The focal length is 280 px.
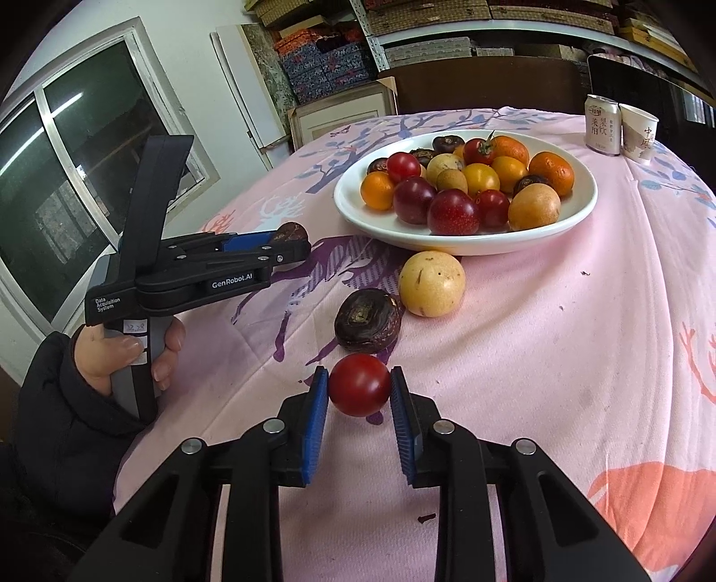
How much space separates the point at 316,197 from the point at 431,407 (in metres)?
0.32

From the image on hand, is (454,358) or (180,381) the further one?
(180,381)

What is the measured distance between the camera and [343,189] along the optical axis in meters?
0.26

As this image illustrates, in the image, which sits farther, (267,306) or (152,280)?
(267,306)

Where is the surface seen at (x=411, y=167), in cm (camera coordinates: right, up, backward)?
(4.4, 11.8, -21.4)

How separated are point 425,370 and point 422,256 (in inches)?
2.59

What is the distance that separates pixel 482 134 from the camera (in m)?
0.28

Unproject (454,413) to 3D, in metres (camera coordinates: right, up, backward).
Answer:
(0.046, -0.053, -0.122)

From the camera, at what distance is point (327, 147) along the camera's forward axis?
1.741 ft

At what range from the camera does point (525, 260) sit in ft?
0.56

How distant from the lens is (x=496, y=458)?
69mm

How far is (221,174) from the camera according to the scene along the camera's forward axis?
3.788 ft

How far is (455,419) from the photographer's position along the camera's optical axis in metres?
0.12

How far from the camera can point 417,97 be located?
0.95m

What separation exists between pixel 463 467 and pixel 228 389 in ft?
0.56

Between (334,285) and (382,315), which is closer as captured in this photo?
(382,315)

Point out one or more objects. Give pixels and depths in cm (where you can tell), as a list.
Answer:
- red cherry tomato (359, 384): 11.1 cm
- drink can (603, 124)
- paper cup (639, 132)
- yellow fruit (432, 283): 14.9 cm

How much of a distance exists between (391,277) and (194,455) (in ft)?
0.56
